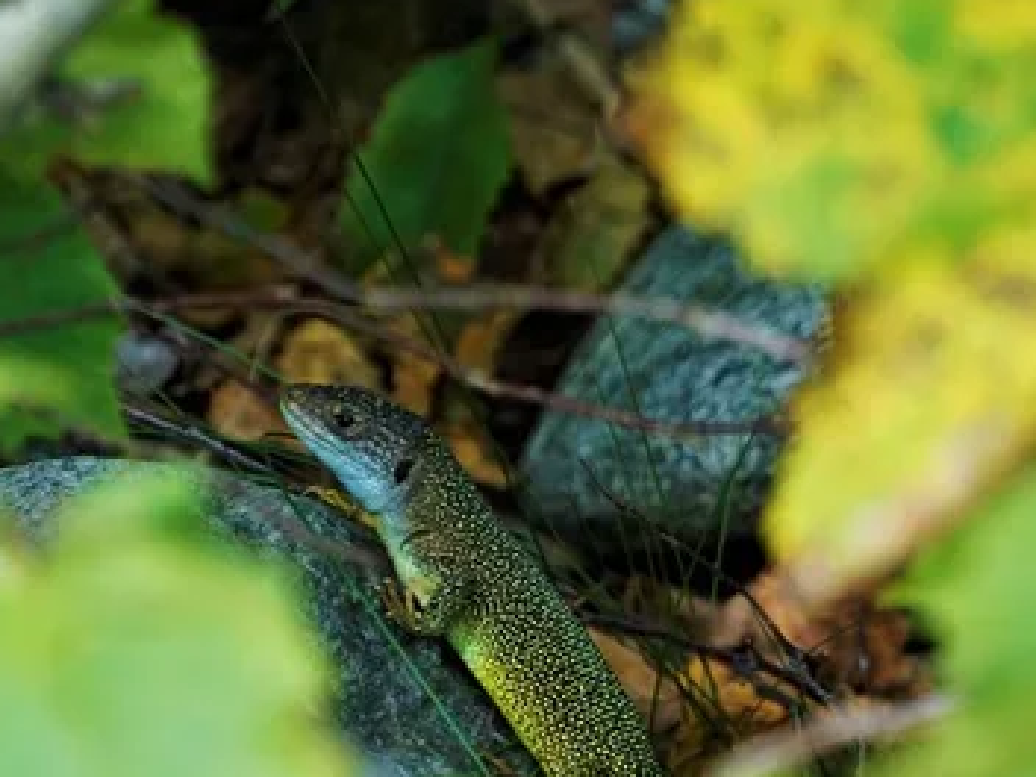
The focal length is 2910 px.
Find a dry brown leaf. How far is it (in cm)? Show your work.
Position in the image: (825, 637)
Edges: (719, 607), (928, 669)
Size in pixels = sqrt((928 - 719)^2 + (669 - 607)^2) = 218 px
Physical size: about 4.3 cm
Distance = focal length * physical size / size in pixels = 2910 * 4.3 / 218 = 57.4 cm
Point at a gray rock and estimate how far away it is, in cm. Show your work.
Position in the image: (669, 392)
Edges: (581, 545), (754, 275)
Size in pixels = sqrt((754 - 581)^2 + (545 - 275)^2) = 321 px
Physical size: about 6.7 cm
Distance = focal length * physical size / size in pixels = 2910 * 6.7 / 321 = 60.7 cm
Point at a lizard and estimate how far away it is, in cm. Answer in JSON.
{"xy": [487, 604], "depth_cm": 59.1}
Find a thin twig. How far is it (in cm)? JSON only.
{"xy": [384, 336], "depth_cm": 58.9}
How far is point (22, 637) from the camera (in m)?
0.286
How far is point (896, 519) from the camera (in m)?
0.285
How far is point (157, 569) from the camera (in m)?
0.285
